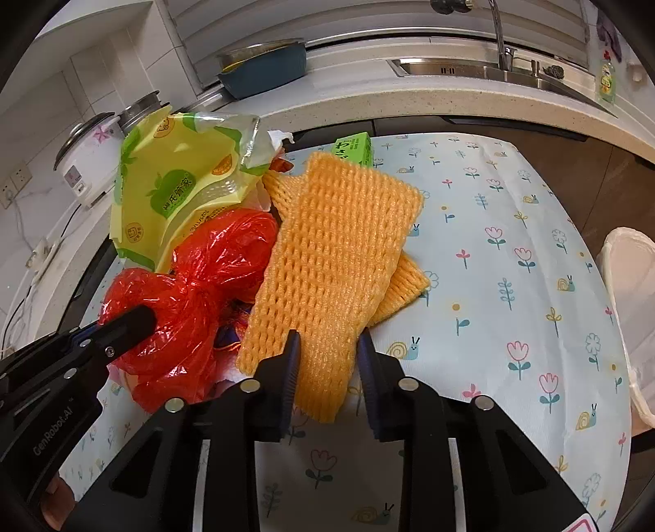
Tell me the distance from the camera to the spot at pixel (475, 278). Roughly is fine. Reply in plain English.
Roughly 0.15 m.
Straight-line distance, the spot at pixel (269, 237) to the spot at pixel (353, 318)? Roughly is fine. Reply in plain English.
Best guess: 0.07 m.
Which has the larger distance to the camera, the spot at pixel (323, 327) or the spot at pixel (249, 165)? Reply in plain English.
The spot at pixel (249, 165) is further away.
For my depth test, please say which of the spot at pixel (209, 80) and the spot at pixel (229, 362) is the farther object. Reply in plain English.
The spot at pixel (209, 80) is the farther one.
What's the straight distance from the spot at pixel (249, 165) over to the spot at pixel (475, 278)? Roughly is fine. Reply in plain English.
Estimated: 0.17 m.
